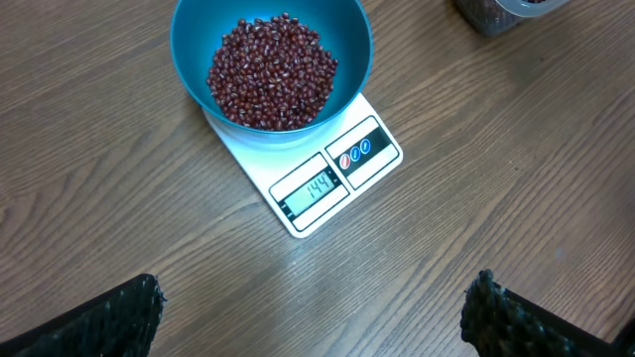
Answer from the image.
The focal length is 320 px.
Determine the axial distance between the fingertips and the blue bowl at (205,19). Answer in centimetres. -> 25.6 centimetres
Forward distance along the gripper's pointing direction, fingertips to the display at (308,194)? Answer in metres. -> 0.219 metres
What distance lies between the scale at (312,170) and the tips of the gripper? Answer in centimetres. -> 24.2 centimetres
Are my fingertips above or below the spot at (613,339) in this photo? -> above
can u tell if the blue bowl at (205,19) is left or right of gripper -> left
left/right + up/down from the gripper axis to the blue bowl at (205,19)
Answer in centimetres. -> left by 10.3 centimetres; up by 7.5 centimetres
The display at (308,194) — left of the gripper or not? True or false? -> true
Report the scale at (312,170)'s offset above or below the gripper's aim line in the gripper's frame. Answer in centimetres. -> down by 6.6 centimetres
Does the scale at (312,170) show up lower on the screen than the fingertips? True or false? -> false
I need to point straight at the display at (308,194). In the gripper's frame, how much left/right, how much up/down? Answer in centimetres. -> left by 1.1 centimetres; down by 8.7 centimetres
